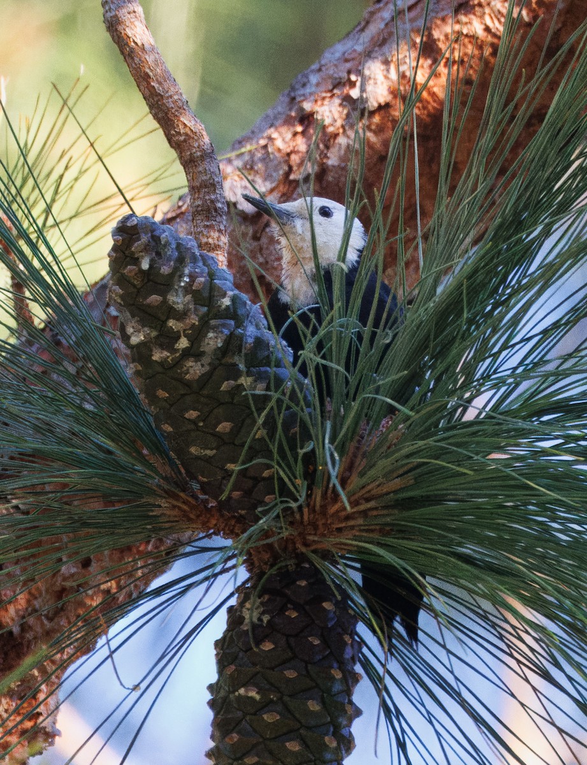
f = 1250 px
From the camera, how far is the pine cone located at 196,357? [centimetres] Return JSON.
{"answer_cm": 54.6}
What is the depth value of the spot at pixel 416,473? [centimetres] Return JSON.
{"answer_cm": 55.8}
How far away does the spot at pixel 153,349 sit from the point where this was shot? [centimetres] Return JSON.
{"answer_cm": 54.4}
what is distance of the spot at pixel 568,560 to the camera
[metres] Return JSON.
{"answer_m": 0.546}
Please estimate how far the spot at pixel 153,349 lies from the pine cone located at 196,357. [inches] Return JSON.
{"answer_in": 0.7}
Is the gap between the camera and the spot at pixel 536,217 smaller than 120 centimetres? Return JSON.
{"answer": true}
